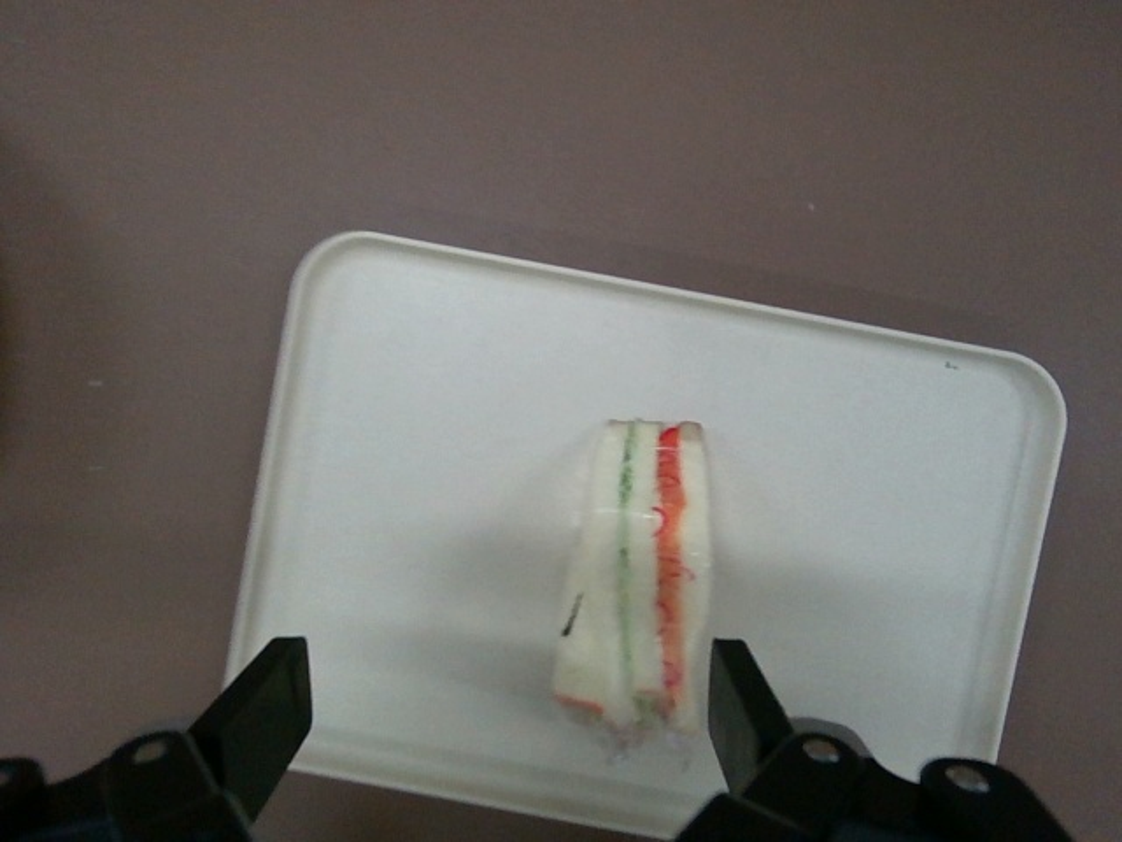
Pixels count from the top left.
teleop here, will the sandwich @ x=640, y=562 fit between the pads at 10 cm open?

Yes

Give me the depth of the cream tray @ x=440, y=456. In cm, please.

33.9 cm

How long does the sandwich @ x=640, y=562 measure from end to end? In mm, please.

141 mm

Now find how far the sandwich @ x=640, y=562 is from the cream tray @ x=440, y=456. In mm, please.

113 mm

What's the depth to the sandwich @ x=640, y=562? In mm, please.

296 mm

